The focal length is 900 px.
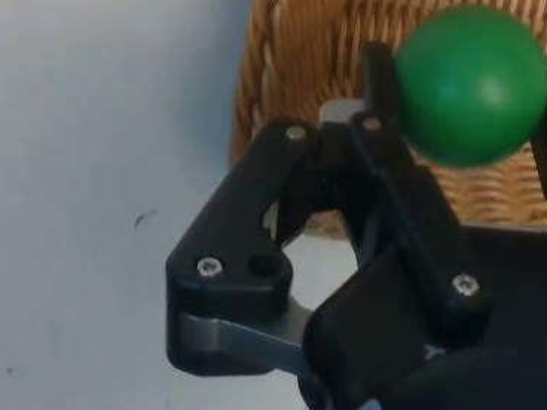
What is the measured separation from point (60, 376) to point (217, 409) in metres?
0.086

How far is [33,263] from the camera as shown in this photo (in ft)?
1.493

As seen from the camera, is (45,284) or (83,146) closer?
(83,146)

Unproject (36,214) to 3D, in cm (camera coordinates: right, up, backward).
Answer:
(-11.1, -0.5, -43.8)

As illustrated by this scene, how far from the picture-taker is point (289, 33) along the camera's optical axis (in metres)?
0.318

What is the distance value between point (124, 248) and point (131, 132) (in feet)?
0.216

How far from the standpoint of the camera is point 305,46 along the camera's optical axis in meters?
0.339

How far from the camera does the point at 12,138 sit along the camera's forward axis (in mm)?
416

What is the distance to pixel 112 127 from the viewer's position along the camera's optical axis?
0.409 m

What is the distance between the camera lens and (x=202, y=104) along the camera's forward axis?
0.399m

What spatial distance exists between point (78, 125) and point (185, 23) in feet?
0.233

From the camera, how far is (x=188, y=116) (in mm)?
403

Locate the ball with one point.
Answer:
(470,85)

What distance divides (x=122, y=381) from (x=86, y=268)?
0.255 ft

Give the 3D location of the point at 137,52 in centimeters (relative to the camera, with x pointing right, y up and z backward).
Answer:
(-5.7, 6.4, -38.8)

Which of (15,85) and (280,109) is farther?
(15,85)

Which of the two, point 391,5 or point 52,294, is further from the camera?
point 52,294

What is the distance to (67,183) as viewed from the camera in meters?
0.427
